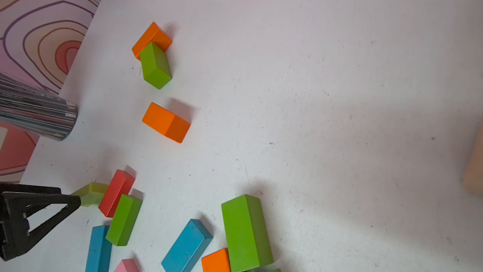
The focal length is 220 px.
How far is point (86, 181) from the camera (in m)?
0.39
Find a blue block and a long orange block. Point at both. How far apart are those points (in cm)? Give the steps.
Blue block: at (98, 261), depth ≈ 30.4 cm
Long orange block: at (171, 125), depth ≈ 28.9 cm
Gap across the image ≈ 19.9 cm
Depth gap = 30.4 - 28.9 = 1.5 cm
Total distance = sqrt(gap across the image^2 + depth gap^2) = sqrt(19.9^2 + 1.5^2) = 20.0 cm
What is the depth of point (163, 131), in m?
0.29
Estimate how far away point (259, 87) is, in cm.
27.7
